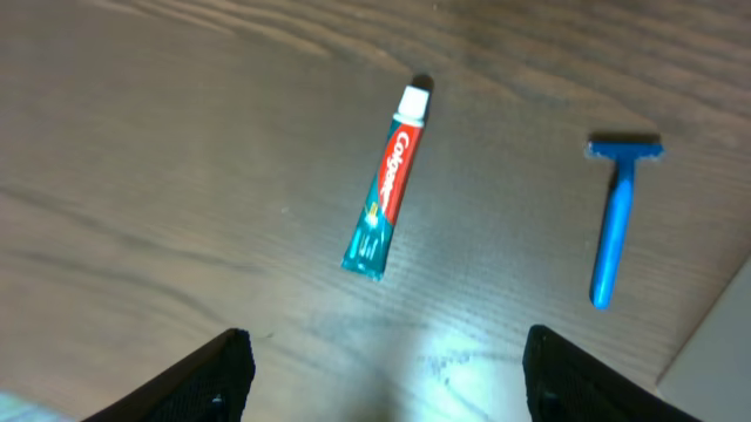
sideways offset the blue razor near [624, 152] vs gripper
right: 154 millimetres
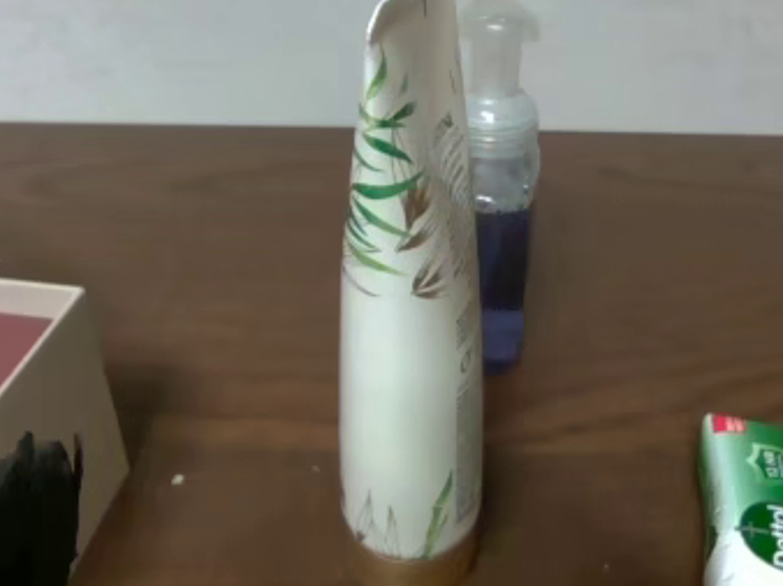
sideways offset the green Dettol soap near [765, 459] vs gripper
right: 124 millimetres
